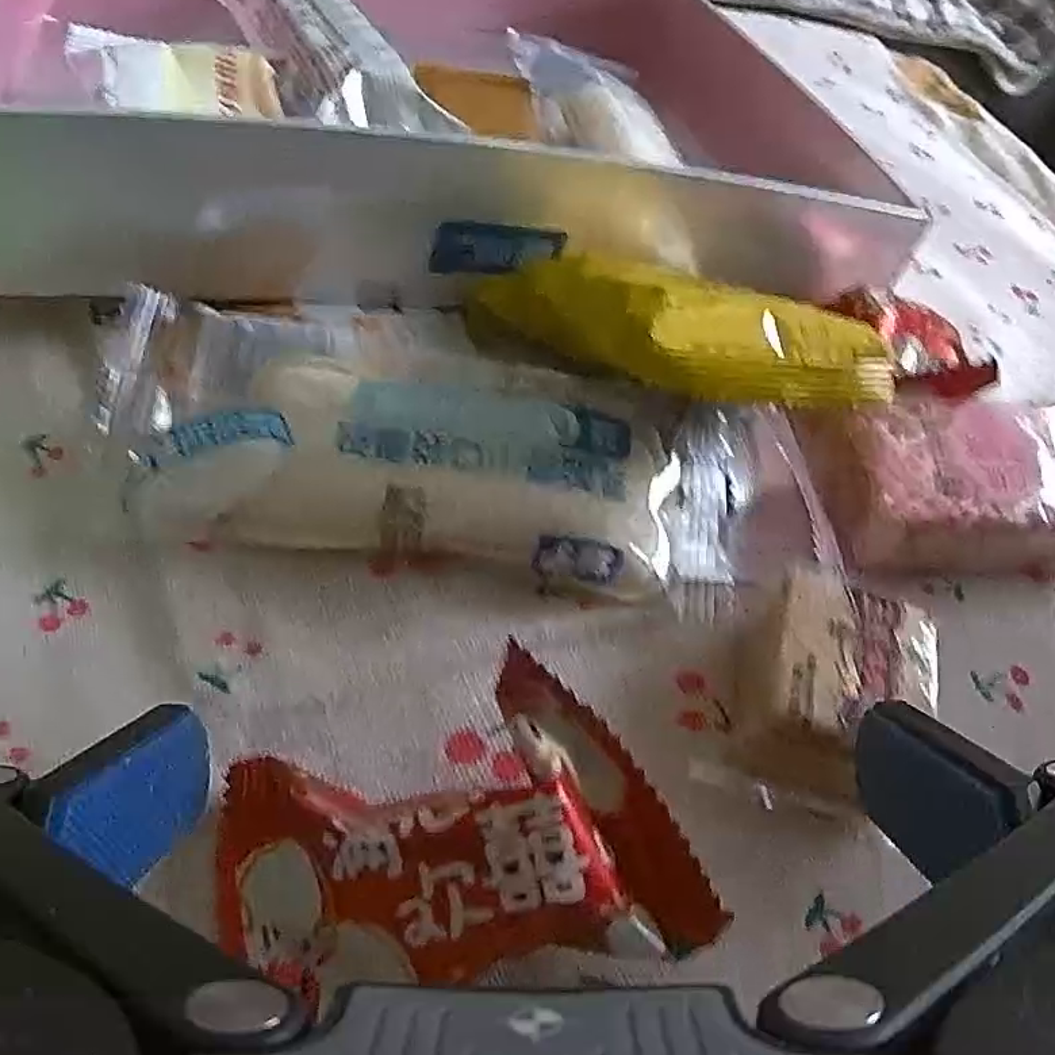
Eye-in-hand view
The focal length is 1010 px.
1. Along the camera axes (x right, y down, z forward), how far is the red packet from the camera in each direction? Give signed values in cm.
-0.9, 4.9, 12.2
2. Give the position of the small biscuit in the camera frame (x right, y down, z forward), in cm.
5.3, 3.4, 17.2
